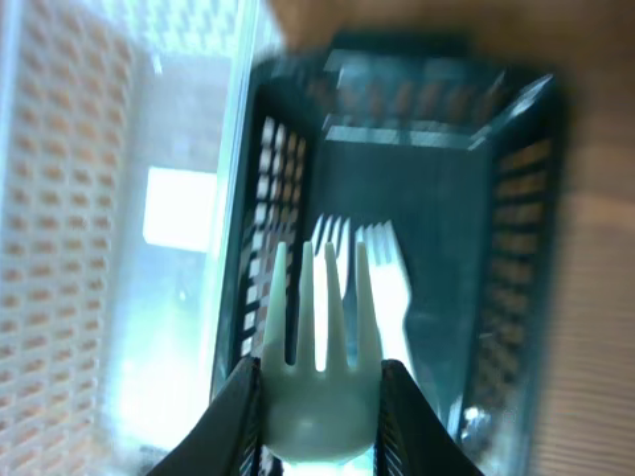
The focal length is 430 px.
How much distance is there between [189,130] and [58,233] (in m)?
0.097

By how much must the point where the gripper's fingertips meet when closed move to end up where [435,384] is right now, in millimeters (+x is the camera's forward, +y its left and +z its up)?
(146, -66, -48)

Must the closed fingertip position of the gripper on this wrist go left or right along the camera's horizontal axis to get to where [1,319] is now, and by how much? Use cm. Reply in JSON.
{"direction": "left", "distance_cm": 15.6}

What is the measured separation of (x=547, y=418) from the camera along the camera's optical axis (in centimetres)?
23.6

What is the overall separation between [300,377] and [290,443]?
12mm

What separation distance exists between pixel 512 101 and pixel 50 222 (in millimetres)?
234

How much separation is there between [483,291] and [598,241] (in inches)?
2.62

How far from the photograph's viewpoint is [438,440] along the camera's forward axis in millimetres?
60

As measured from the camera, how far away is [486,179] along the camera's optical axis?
0.768 feet

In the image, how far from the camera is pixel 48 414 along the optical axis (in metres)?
0.253

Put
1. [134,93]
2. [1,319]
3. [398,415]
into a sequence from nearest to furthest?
[398,415] < [1,319] < [134,93]

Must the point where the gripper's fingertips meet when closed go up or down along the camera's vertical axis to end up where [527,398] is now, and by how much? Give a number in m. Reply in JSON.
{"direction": "down", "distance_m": 0.027}

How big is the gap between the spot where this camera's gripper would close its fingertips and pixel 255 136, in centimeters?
11.6

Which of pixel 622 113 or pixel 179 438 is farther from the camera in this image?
pixel 179 438

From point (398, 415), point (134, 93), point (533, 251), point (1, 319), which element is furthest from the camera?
point (134, 93)

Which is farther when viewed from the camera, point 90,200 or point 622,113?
point 90,200

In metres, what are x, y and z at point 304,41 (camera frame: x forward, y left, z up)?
(0.255, 0.007, 0.117)

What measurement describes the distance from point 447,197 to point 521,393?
0.110m

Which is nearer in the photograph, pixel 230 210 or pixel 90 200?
pixel 230 210

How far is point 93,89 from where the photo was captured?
0.239 metres

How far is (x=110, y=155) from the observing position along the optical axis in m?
0.264

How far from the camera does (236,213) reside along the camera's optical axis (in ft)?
0.575

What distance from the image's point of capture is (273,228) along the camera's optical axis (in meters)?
0.207

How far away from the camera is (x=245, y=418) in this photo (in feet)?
0.215

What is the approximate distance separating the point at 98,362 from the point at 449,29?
30.1 centimetres

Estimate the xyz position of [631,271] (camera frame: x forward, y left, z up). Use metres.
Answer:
(0.224, -0.166, -0.018)

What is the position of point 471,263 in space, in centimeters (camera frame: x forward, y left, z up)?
(23.8, -8.6, -1.4)
